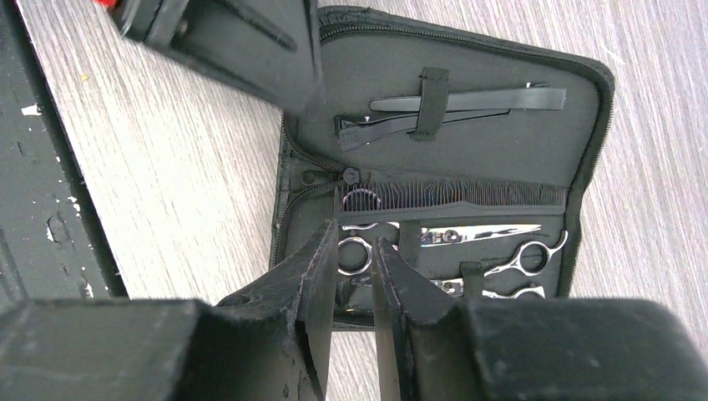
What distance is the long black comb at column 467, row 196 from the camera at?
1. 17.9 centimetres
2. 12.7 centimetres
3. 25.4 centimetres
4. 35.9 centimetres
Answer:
3.
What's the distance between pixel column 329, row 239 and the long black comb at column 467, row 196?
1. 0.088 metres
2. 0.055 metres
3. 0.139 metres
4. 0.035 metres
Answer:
3.
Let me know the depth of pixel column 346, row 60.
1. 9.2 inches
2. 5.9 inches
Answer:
1.
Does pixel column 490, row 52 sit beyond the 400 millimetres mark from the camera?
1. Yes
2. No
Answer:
2.
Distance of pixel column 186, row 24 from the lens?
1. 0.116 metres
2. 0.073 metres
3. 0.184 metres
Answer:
1.
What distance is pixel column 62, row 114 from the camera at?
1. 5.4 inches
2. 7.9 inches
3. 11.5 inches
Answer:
2.
